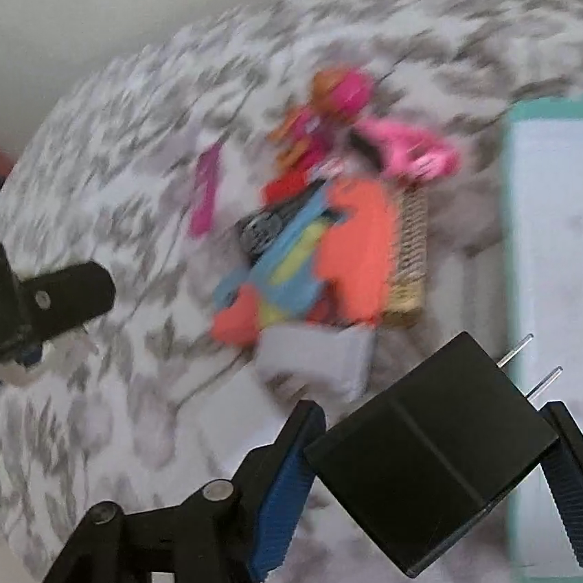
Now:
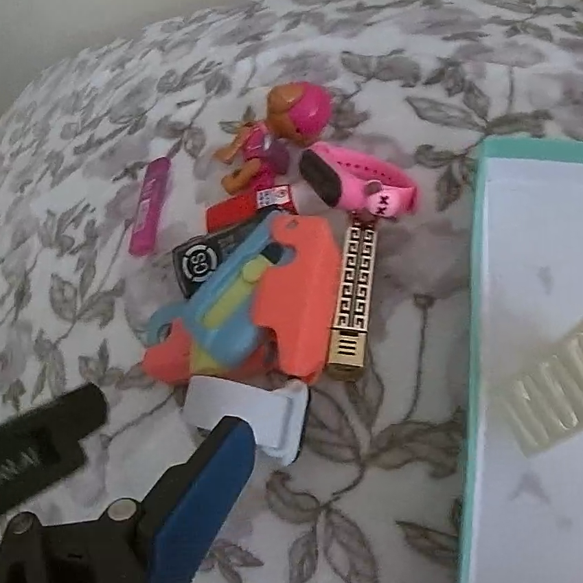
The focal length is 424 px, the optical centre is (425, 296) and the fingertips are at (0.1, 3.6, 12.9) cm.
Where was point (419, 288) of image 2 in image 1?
[464, 240]
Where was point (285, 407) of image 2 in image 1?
[350, 348]
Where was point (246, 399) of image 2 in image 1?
[314, 345]
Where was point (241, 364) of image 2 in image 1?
[308, 314]
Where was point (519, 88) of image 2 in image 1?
[541, 58]
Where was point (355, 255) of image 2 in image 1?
[403, 214]
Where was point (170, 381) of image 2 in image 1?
[238, 342]
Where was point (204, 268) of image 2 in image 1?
[265, 238]
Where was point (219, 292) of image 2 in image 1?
[283, 254]
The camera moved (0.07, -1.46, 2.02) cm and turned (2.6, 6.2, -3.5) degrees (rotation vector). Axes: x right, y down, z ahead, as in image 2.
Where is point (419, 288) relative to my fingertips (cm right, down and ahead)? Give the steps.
Same point in image 1: (464, 240)
Lens distortion: small
Without the rotation = (464, 240) rotated by (-2.6, -6.2, 3.5) degrees = (421, 261)
Disparity in y = 261 - 288 = -27 px
Pixels from centre = 261 - 296 = -35 px
Depth = (focal length * move down - pixels from centre * move ahead) / disparity = (424 * (-1.46) - (-35) * 2.02) / (-27) = (-619.04 - (-70.7)) / (-27) = -548.34 / (-27) = 20.3 cm
Right of the camera = (x - centre x) * depth / focal length = (419 - 425) * 20.3 / 424 = -0.3 cm
Down from the camera = (y - centre y) * depth / focal length = (288 - 296) * 20.3 / 424 = -0.4 cm
From the fingertips = (right, down, depth) - fingertips = (-0.3, -0.4, 20.3) - (0.1, 3.6, 12.9) = (-0.4, -4.0, 7.4) cm
Would the fingertips close on that exact spot? no
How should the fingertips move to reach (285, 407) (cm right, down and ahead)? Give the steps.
Same point in image 1: (350, 348)
Lens distortion: too large to triangulate
Estimated depth ~ 14.0 cm
Right of the camera ~ -4.9 cm
Down from the camera ~ 3.9 cm
From the fingertips = (right, down, depth) - fingertips = (-4.9, 3.9, 14.0) - (0.1, 3.6, 12.9) = (-5.0, 0.3, 1.1) cm
Would the fingertips close on that exact spot? no
